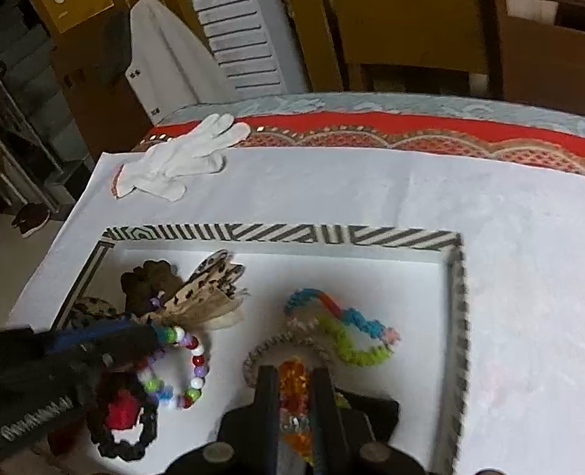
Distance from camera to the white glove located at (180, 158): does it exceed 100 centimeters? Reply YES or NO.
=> NO
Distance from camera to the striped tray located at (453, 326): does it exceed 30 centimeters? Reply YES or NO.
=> NO
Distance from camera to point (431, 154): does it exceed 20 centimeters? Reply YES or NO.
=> YES
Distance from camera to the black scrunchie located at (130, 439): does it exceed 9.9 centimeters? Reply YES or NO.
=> YES
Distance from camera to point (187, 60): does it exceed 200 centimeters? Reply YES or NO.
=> NO
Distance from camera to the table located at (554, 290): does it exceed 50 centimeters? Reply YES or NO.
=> NO
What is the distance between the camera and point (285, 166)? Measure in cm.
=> 40.6 centimeters
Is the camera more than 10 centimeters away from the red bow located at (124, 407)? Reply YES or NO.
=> YES
